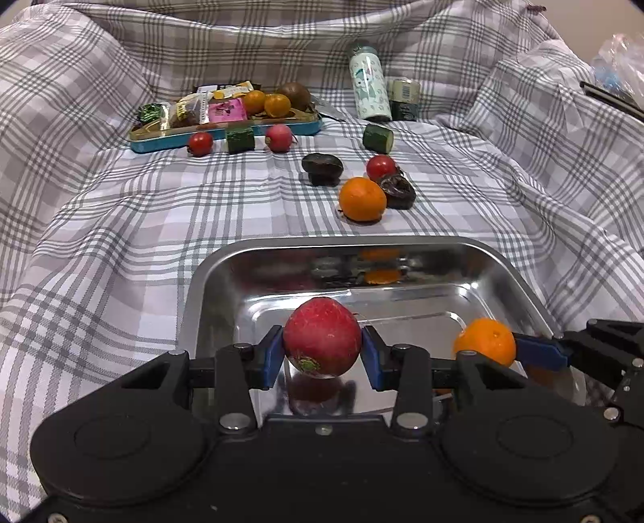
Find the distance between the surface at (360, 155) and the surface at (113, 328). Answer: 0.35 meters.
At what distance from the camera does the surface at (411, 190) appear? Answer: 0.29 meters.
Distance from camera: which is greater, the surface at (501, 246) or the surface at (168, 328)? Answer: The surface at (501, 246).
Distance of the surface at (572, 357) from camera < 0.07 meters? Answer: No.
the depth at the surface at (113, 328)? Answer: 0.14 meters.
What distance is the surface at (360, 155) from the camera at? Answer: 0.39 meters.
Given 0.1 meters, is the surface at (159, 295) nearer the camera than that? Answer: No.
